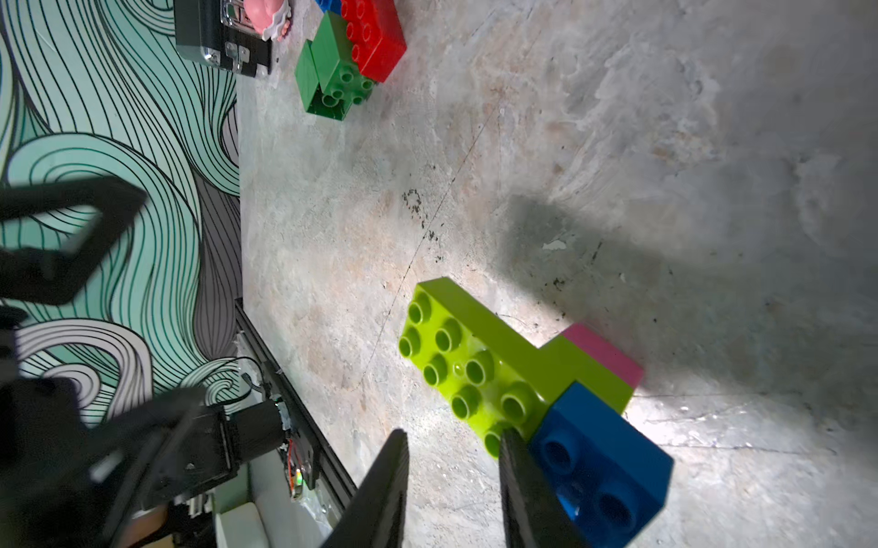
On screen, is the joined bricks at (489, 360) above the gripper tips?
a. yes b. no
a.
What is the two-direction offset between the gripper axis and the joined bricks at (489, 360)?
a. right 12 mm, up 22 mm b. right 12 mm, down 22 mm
a.
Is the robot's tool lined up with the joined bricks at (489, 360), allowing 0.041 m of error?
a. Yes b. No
a.
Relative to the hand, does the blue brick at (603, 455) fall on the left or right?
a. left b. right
b.
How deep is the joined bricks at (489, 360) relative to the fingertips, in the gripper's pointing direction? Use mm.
12 mm.
